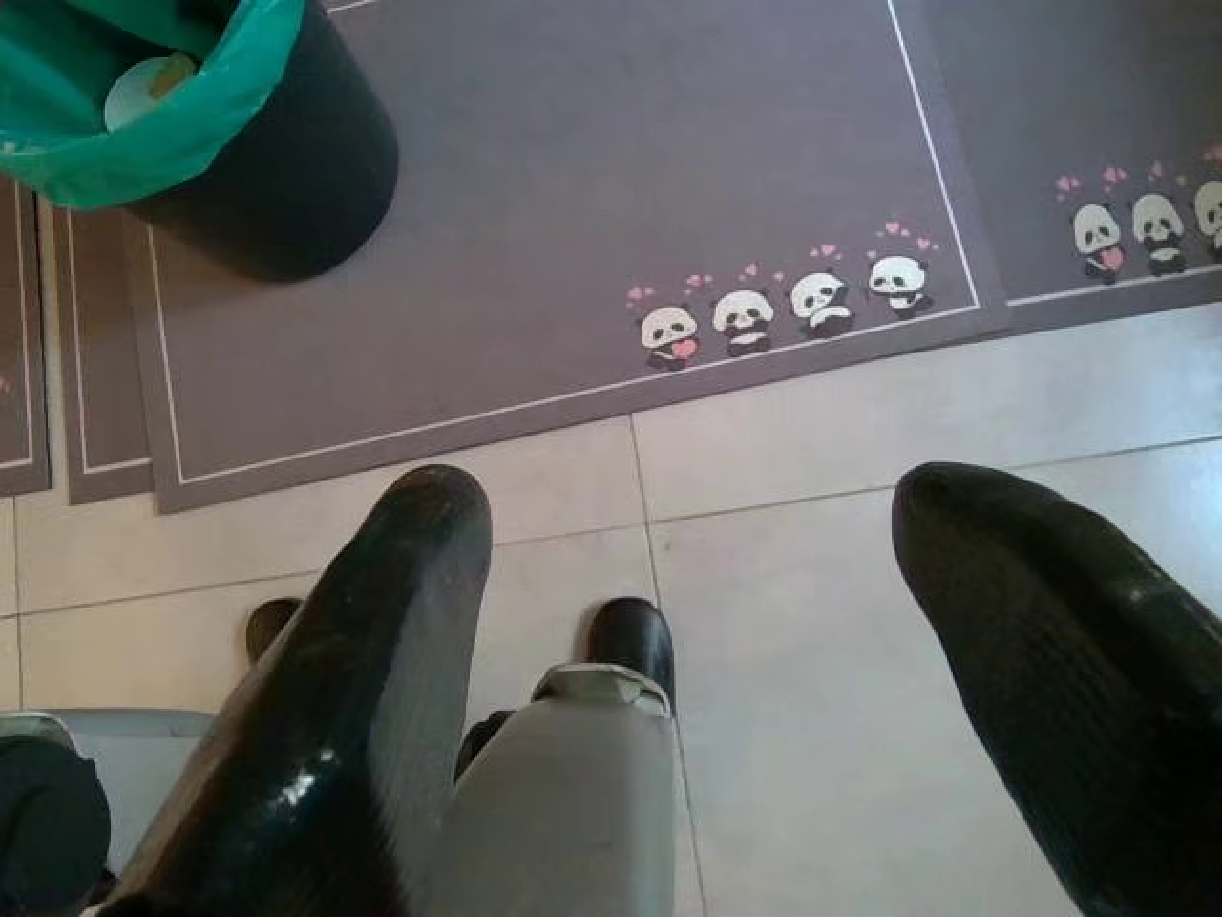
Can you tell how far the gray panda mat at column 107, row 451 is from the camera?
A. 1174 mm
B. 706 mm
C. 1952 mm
B. 706 mm
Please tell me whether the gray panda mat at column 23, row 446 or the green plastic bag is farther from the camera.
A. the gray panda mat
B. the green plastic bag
A. the gray panda mat
